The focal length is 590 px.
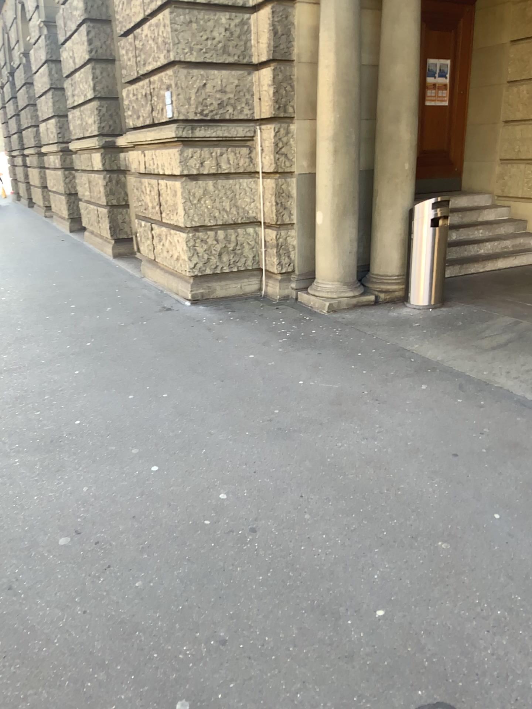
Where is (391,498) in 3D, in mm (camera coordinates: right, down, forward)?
(577, 696, 2682)

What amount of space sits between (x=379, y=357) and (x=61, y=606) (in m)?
2.97

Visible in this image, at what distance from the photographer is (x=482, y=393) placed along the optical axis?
3.74 metres

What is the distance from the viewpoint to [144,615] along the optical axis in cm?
203

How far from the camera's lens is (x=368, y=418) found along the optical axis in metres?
3.49

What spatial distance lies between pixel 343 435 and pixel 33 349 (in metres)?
2.81

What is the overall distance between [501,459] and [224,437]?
1471mm

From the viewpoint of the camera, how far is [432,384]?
12.8ft

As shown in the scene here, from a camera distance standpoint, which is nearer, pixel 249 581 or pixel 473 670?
pixel 473 670

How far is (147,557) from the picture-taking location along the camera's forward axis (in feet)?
7.62

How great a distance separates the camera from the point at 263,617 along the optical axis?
2.01 m

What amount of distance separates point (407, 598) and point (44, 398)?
8.88ft

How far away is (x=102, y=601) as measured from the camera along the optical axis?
2090 mm

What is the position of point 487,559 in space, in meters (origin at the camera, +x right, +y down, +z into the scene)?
(0.86, 0.83, 2.27)

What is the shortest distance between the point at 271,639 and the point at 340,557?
50 cm

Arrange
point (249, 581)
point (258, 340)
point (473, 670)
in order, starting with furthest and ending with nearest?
point (258, 340)
point (249, 581)
point (473, 670)

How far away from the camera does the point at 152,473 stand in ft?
9.64

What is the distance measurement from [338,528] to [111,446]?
140 centimetres

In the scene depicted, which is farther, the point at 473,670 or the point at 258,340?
the point at 258,340

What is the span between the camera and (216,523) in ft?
8.30

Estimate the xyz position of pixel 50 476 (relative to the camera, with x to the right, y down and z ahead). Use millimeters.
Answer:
(-1079, 651, 2936)

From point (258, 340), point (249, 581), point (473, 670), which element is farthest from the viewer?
point (258, 340)
